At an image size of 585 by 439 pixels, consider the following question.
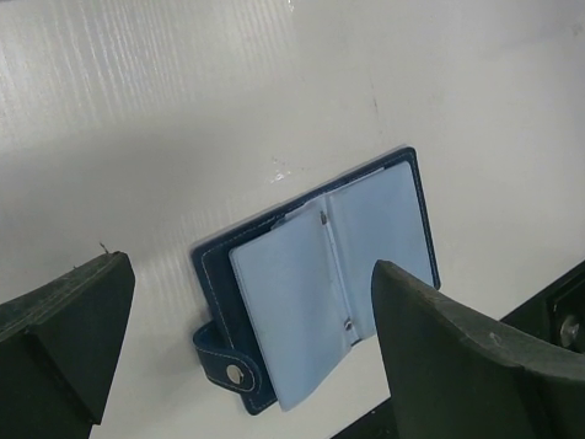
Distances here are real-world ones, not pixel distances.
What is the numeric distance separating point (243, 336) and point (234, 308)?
0.053ft

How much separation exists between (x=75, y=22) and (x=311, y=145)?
0.433 ft

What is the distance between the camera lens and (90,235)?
20.7cm

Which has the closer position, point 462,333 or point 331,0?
point 462,333

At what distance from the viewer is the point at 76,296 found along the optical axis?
0.345ft

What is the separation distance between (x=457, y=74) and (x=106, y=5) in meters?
0.231

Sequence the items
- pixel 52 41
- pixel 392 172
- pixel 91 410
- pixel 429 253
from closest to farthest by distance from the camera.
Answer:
pixel 91 410 < pixel 52 41 < pixel 392 172 < pixel 429 253

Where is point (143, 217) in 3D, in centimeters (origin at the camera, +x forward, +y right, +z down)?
(21.9, -6.9, -0.1)

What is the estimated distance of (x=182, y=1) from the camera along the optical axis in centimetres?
21.7

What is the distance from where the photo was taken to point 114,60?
20.4cm

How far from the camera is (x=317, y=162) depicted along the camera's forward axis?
272 mm

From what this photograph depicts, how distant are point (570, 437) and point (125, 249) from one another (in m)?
0.194

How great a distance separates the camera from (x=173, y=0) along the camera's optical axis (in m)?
0.215

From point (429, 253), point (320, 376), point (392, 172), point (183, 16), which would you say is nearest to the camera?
point (183, 16)

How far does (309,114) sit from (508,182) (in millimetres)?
195

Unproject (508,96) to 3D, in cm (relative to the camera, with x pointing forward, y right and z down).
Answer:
(36.3, 15.9, -9.1)

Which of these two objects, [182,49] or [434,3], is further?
[434,3]

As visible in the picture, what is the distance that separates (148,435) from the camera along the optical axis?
9.26 inches

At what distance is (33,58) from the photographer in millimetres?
186

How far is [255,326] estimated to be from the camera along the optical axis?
0.241m

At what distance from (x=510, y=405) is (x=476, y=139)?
12.26 inches

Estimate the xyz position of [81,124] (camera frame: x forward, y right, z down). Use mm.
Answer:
(200, -90, -40)

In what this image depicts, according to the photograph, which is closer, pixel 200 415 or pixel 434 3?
pixel 200 415
